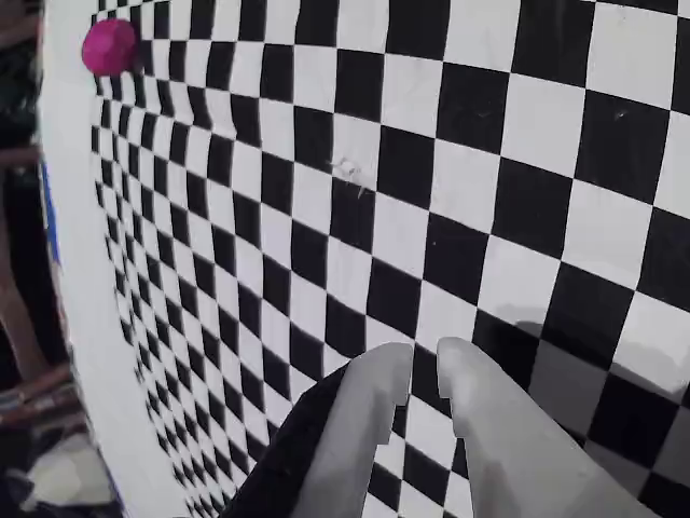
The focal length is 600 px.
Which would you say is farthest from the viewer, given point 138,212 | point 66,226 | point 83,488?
point 83,488

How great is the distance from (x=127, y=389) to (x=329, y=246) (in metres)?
0.337

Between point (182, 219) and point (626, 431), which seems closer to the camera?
point (626, 431)

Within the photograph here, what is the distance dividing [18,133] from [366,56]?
94.7 centimetres

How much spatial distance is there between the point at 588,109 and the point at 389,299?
85 mm

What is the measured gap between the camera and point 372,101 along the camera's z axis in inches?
6.31

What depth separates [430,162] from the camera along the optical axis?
0.151 meters

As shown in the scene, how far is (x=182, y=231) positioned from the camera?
10.65 inches

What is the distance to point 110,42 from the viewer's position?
0.249 metres

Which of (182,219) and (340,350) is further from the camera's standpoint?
(182,219)

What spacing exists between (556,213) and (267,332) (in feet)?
0.461

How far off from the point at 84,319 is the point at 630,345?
518 millimetres

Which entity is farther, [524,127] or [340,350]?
[340,350]

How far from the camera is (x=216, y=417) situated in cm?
30.2

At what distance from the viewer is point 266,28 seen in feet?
0.614

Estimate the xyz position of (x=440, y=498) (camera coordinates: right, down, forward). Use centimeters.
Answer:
(1.8, 8.1, 18.2)

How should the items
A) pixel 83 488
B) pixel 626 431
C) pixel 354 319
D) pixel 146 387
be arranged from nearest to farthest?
pixel 626 431 < pixel 354 319 < pixel 146 387 < pixel 83 488

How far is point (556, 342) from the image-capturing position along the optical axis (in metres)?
0.136

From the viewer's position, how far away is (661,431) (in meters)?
0.118

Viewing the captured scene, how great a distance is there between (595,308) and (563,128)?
0.133ft

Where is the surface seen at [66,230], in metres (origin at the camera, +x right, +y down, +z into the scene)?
(-0.301, -0.024, 0.477)

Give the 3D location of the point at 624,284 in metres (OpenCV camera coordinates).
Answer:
(0.051, 0.006, 0.119)

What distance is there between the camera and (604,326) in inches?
4.92
